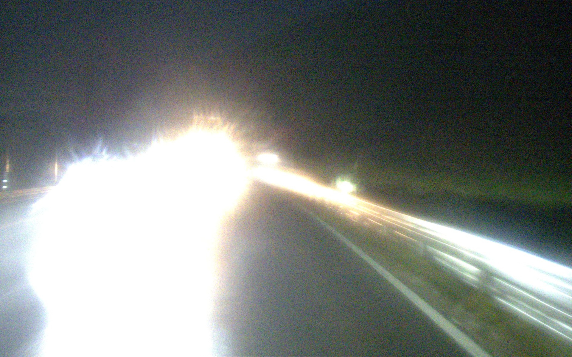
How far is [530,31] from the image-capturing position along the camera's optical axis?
26.2 m

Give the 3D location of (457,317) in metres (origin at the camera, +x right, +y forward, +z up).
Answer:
(1.72, 10.15, -1.41)

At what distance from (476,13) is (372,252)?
32.4 metres

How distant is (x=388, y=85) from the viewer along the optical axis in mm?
66313

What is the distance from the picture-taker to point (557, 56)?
28.3 meters

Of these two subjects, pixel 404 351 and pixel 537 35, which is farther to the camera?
pixel 537 35

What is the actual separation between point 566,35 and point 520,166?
526cm

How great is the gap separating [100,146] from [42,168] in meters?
12.9

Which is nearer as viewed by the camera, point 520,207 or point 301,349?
point 301,349

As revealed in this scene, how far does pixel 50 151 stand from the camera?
35587mm

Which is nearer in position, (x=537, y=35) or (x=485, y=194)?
(x=485, y=194)

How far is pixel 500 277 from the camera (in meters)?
10.9

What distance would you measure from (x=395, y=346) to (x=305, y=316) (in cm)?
185

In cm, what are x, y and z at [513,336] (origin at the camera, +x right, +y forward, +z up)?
(195, 866, -137)

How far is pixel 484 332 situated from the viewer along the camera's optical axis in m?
9.10

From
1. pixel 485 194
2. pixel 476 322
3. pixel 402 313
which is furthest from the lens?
pixel 485 194

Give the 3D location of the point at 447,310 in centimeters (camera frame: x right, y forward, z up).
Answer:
(170, 1066, -141)

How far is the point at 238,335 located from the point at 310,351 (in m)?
0.95

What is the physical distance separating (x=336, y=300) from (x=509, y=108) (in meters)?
16.3

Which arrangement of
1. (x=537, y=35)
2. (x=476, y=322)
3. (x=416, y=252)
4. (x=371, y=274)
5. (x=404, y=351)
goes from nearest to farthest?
(x=404, y=351) < (x=476, y=322) < (x=371, y=274) < (x=416, y=252) < (x=537, y=35)

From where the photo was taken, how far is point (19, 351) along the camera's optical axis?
8090 millimetres

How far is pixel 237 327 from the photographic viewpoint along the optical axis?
379 inches

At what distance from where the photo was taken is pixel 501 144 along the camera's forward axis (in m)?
28.9
